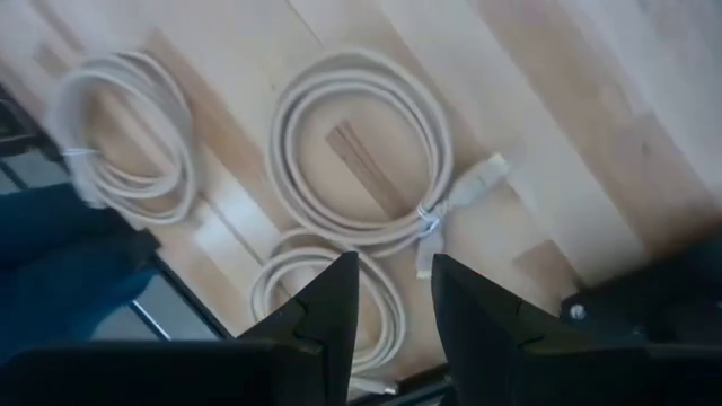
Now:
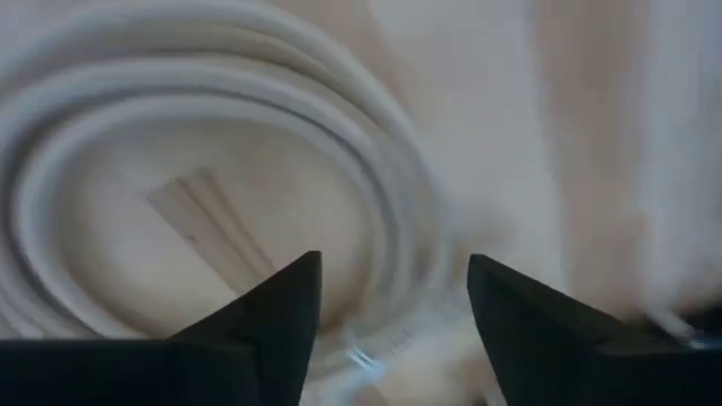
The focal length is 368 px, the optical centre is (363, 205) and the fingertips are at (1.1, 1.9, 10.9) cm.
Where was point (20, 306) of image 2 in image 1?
[290, 192]
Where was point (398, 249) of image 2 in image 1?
[444, 161]
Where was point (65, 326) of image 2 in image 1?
[306, 207]
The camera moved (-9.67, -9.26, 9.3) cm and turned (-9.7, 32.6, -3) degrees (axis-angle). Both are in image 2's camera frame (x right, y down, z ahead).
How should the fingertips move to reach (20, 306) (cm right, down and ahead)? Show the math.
Match in image 1: (290, 192)
Lens distortion: small
Corrected for the turn = (290, 192) rotated by (9.7, -32.6, 3) degrees = (6, 98)
Disparity in y = 98 − 306 = -208 px
Pixels from centre = 98 − 205 = -107 px
Depth = (focal length × move down − pixels from centre × move ahead) ÷ disparity = (368 × (-9.26) − (-107) × 9.3) ÷ (-208) = (-3407.68 − (-995.1)) ÷ (-208) = -2412.58 ÷ (-208) = 11.6 cm
Right of the camera = (x − centre x) × depth ÷ focal length = (20 − 363) × 11.6 ÷ 368 = -10.8 cm
Down from the camera = (y − centre y) × depth ÷ focal length = (306 − 205) × 11.6 ÷ 368 = 3.2 cm
Offset = (right, down, depth) − fingertips = (-10.8, 3.2, 11.6) − (1.1, 1.9, 10.9) = (-11.9, 1.3, 0.7) cm
Between the fingers? no
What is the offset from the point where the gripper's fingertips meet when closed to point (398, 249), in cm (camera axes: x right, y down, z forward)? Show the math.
Match in image 1: (444, 161)
Lens distortion: small
Corrected for the turn = (444, 161) rotated by (9.7, -32.6, 3) degrees = (231, 90)
Disparity in x = 231 − 398 = -167 px
Pixels from centre = 231 − 363 = -132 px
Depth = (focal length × move right − pixels from centre × move ahead) ÷ disparity = (368 × (-9.67) − (-132) × 9.3) ÷ (-167) = (-3558.56 − (-1227.6)) ÷ (-167) = -2330.96 ÷ (-167) = 14.0 cm
Right of the camera = (x − centre x) × depth ÷ focal length = (398 − 363) × 14.0 ÷ 368 = 1.3 cm
Down from the camera = (y − centre y) × depth ÷ focal length = (249 − 205) × 14.0 ÷ 368 = 1.7 cm
Offset = (right, down, depth) − fingertips = (1.3, 1.7, 14.0) − (1.1, 1.9, 10.9) = (0.2, -0.2, 3.1) cm
Between the fingers? no
